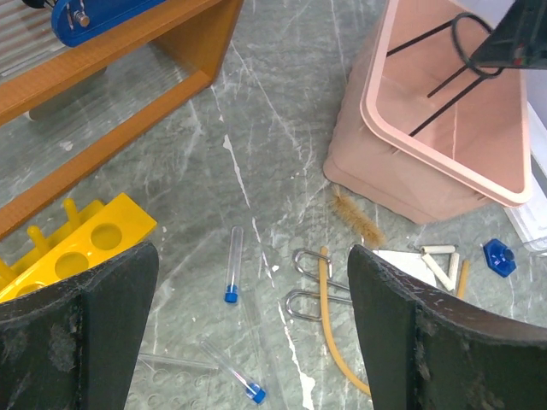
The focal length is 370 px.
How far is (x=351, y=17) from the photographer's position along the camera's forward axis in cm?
65.3

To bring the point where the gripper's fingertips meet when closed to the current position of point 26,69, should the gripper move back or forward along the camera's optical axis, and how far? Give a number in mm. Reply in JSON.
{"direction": "forward", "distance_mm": 91}

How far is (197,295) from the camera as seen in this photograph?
37.5 centimetres

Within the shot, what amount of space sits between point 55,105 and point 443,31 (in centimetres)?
52.3

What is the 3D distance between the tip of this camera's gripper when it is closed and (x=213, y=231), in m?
0.266

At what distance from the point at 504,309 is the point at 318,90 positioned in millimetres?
409

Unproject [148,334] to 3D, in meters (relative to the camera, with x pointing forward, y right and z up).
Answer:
(0.345, -0.119, -0.123)

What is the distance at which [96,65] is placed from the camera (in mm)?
259

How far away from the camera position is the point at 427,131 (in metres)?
0.584

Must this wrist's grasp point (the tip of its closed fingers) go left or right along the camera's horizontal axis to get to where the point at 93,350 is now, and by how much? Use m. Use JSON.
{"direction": "left", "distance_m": 0.038}

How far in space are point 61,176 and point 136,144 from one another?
9.0 centimetres

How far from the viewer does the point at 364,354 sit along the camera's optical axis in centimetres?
12.3

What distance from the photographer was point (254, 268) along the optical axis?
409 millimetres

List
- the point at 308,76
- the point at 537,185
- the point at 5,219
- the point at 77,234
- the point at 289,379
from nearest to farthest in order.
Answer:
the point at 77,234, the point at 5,219, the point at 289,379, the point at 308,76, the point at 537,185

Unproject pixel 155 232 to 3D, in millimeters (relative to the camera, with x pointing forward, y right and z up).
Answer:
(385, -124, -29)

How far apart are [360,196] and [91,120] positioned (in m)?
0.345

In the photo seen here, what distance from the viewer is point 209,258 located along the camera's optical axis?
0.395 m

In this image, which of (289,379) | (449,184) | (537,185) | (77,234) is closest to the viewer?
(77,234)

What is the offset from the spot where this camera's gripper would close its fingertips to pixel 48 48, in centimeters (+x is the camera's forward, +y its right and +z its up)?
(10.2, -14.7, 12.7)

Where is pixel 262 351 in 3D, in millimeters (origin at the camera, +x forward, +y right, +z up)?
(377, -11, -151)

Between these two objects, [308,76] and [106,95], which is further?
[308,76]

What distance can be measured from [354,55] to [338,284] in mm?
388

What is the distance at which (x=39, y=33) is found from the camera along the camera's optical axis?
0.838 feet

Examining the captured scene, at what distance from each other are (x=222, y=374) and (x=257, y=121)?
30.7 centimetres

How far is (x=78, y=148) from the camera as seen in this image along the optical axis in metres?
0.388

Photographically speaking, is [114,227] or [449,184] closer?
[114,227]

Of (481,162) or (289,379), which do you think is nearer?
(289,379)
